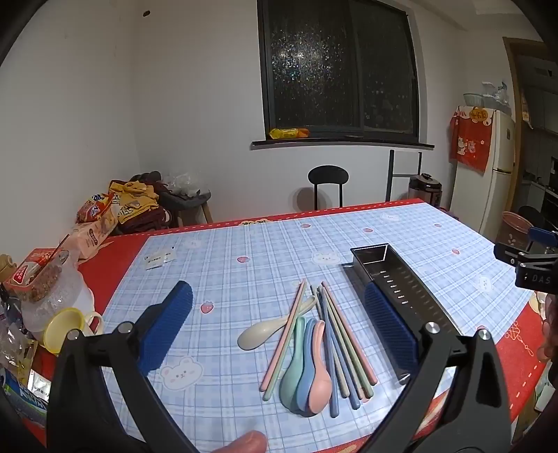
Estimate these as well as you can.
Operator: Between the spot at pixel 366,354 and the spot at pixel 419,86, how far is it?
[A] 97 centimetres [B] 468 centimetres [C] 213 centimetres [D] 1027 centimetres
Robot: [C]
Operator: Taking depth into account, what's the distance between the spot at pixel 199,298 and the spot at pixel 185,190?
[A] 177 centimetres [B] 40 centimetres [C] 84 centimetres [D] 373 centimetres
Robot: [C]
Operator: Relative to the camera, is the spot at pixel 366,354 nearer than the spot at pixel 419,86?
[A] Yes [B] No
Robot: [A]
